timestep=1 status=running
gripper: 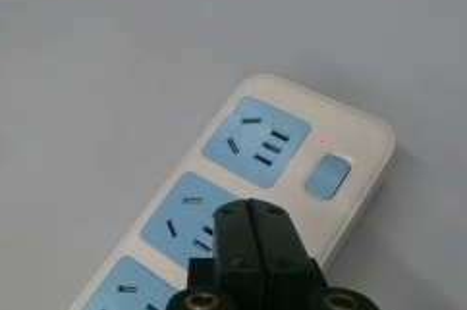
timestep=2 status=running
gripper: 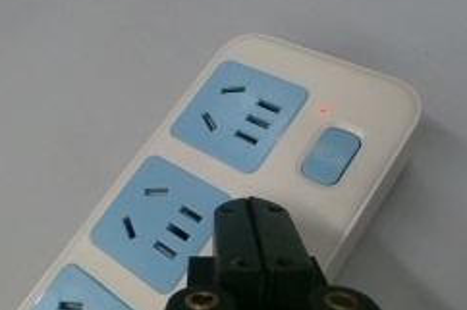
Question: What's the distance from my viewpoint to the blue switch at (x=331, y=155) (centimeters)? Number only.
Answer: 11.9

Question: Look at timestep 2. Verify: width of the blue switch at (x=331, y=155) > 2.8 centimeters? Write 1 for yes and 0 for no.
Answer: 0

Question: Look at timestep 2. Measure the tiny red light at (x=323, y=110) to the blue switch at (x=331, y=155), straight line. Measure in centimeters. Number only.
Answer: 1.5

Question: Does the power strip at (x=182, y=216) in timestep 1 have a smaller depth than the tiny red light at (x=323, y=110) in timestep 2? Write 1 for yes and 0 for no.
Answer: 0

